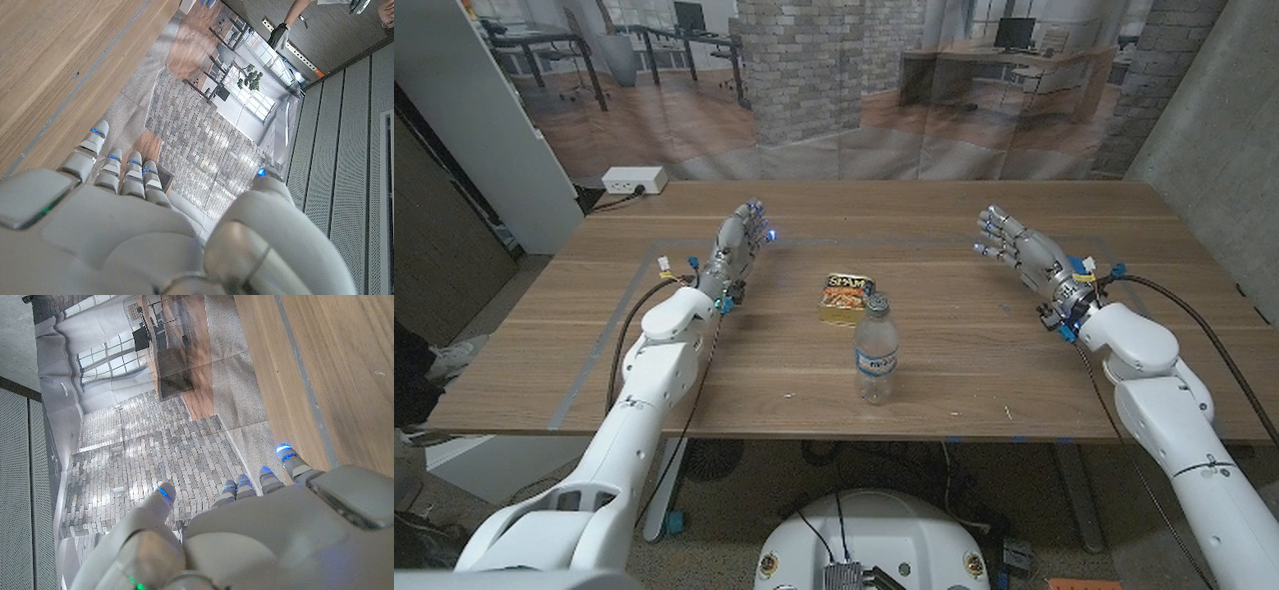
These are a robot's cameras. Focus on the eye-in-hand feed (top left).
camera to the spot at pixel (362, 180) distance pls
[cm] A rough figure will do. Roughly 142 centimeters
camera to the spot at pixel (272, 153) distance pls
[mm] Roughly 974 millimeters
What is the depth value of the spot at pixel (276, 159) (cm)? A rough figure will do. Roughly 97 centimeters
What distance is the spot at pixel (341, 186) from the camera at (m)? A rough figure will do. Roughly 1.50 meters
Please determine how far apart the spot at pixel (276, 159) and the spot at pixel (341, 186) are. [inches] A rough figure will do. Roughly 34 inches
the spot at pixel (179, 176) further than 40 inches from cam No
